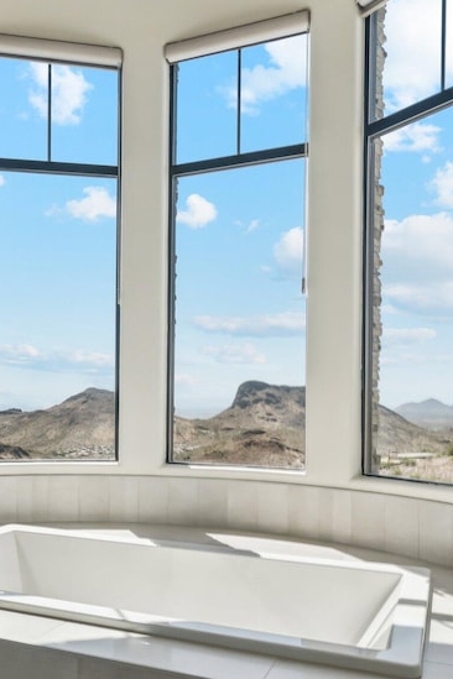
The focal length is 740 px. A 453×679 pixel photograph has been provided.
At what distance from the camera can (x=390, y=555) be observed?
285cm

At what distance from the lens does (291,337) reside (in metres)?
3.44

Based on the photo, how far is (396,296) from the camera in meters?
3.10

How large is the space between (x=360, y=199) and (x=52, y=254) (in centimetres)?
148

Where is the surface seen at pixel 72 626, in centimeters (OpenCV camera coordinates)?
(-40, 75, 184)

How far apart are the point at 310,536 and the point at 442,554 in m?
0.62

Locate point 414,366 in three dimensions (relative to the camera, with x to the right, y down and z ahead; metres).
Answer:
(0.75, 0.11, 3.02)

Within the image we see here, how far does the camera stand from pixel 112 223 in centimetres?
370

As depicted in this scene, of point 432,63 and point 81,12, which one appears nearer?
point 432,63

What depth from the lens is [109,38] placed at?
367 centimetres

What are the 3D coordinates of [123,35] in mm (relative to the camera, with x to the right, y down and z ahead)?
(-504, -1458, 3670)

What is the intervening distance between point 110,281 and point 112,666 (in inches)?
91.0

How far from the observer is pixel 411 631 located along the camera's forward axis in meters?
1.81

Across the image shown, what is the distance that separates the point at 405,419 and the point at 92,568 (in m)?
1.40

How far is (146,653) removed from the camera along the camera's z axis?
5.46 feet

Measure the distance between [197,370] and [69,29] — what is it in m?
1.74

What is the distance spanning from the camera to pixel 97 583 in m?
2.83

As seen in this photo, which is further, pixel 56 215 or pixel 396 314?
pixel 56 215

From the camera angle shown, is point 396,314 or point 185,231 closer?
point 396,314

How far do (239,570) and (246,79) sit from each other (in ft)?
7.53

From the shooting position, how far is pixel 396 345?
3.10 meters
